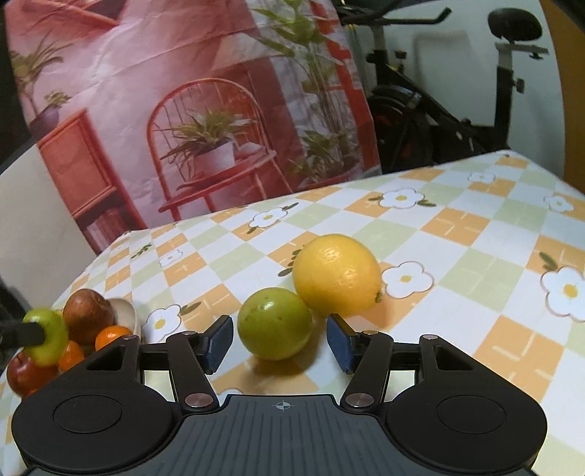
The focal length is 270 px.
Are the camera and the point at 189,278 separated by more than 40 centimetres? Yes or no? No
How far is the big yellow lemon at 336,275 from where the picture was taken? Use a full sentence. The distance from the camera to the big yellow lemon at 336,275 is 16.0 centimetres.
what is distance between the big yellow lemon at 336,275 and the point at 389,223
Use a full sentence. A straight line from the big yellow lemon at 336,275 to the point at 389,223 would be 13.5 centimetres long.
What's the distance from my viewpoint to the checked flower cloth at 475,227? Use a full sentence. From the viewpoint of this photo, the checked flower cloth at 475,227 is 20.5 centimetres away.
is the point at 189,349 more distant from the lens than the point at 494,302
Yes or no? No
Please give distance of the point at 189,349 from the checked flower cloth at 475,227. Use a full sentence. Measured point to point, the point at 189,349 and the checked flower cloth at 475,227 are 25.0 centimetres apart.
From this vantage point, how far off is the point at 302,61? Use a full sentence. In camera coordinates, the point at 302,61 has a depth of 85.2 centimetres.
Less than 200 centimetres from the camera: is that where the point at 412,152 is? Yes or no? Yes
